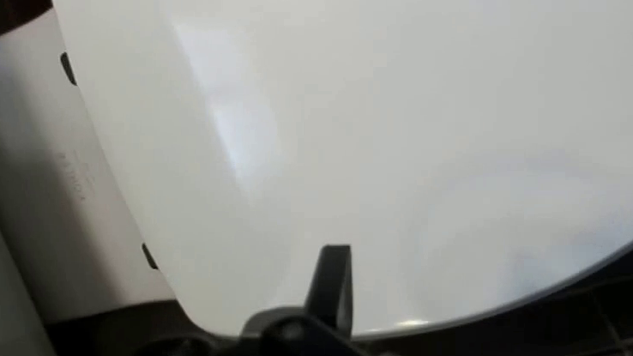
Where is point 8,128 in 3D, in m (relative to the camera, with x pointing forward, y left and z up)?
(0.485, 0.216, 0.035)

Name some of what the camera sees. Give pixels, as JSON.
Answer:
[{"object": "toilet lid", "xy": [452, 89]}]

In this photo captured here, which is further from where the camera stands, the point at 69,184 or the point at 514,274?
the point at 69,184

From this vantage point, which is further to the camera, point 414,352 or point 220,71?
point 414,352

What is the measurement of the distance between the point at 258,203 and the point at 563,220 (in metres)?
0.21

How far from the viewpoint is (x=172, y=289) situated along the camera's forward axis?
0.45 meters

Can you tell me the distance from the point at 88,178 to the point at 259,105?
146mm

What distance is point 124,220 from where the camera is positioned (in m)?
0.49

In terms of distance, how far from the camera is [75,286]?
1.664 feet

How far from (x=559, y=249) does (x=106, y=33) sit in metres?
0.33

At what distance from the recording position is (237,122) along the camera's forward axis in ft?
1.40

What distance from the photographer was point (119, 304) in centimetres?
50.3

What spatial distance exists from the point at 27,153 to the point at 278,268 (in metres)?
0.20

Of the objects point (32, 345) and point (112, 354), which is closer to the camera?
point (32, 345)

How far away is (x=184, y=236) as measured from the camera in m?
0.44

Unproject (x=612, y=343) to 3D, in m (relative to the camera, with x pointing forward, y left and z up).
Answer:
(0.628, -0.313, -0.176)

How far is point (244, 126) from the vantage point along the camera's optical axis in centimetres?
42.6

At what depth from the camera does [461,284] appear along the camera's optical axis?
43.1cm
